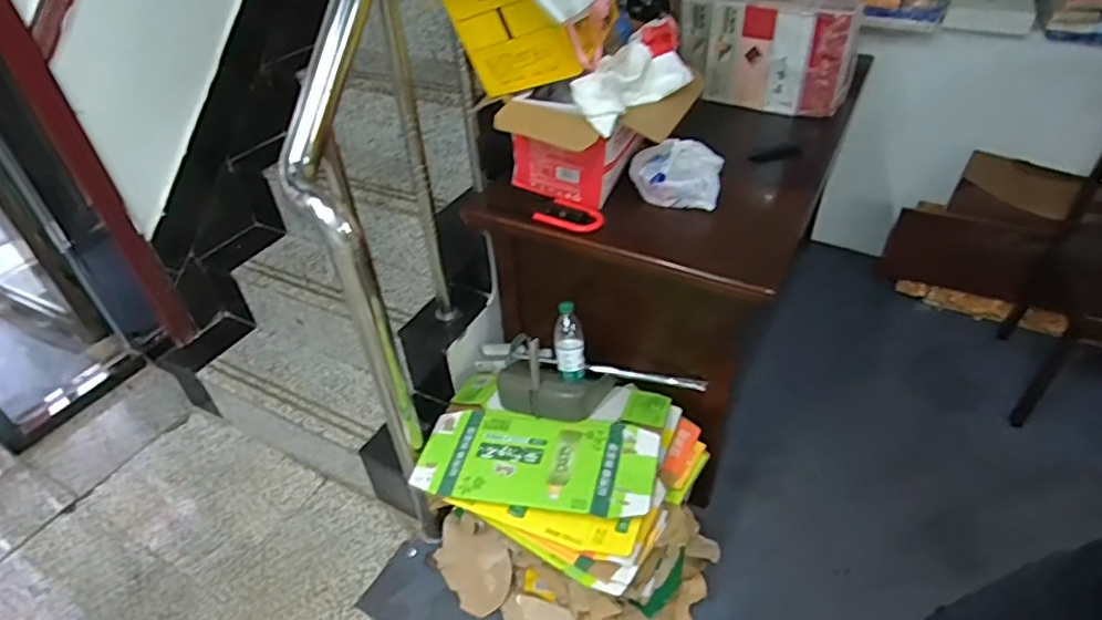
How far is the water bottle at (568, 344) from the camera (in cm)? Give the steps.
Edge pixels: (565, 300), (572, 379)
Real span ≈ 18.2 cm
Span in the image = √((572 - 565)² + (379 - 300)²) = 79 px
Focal length ≈ 620 px
Depth = focal length · real span / span in the image = 620 · 18.2 / 79 = 142.8 cm
